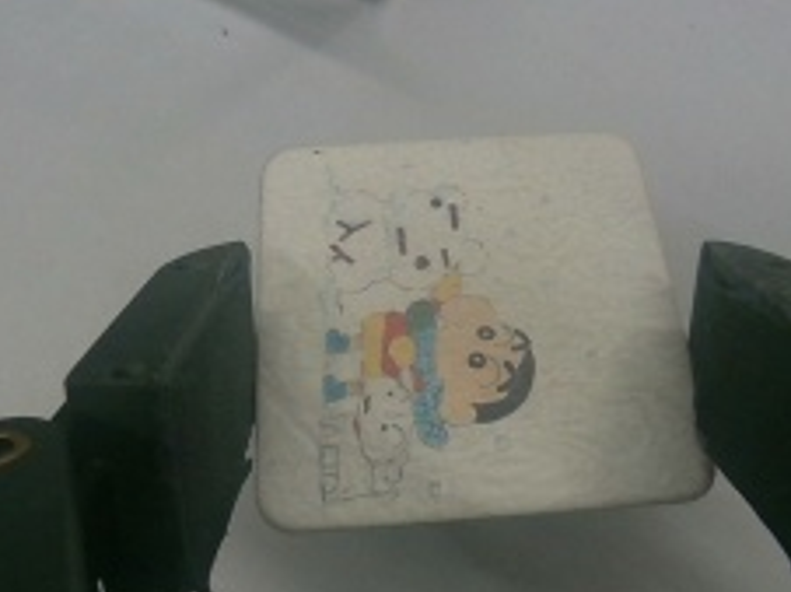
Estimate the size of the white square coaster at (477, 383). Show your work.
Real span ≈ 5.0 cm
Opposite edges: (260, 341), (675, 317)
Apparent span = √((675 - 260)² + (341 - 317)²) = 416 px
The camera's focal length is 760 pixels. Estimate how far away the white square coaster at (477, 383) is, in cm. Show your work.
Distance from the camera = focal length · real span / apparent span = 760 · 5.0 / 416 = 9.1 cm
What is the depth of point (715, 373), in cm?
8.7
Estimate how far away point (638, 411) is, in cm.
8.8
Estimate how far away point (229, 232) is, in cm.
15.3
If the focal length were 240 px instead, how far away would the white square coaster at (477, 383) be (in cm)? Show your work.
Distance from the camera = focal length · real span / apparent span = 240 · 5.0 / 416 = 2.9 cm
